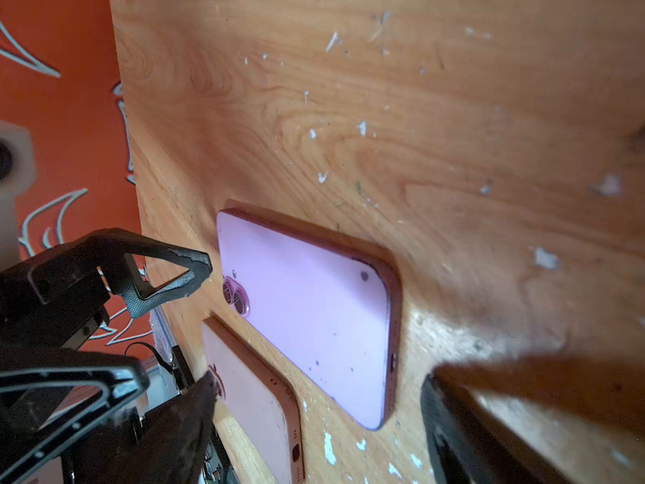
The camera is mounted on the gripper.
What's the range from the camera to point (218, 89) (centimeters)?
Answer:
16.9
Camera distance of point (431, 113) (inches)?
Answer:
3.1
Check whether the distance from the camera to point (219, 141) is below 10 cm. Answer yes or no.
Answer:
No.
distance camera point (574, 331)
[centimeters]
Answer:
6.5
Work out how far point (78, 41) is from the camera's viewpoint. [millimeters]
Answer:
365
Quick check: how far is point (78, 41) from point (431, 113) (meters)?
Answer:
0.522
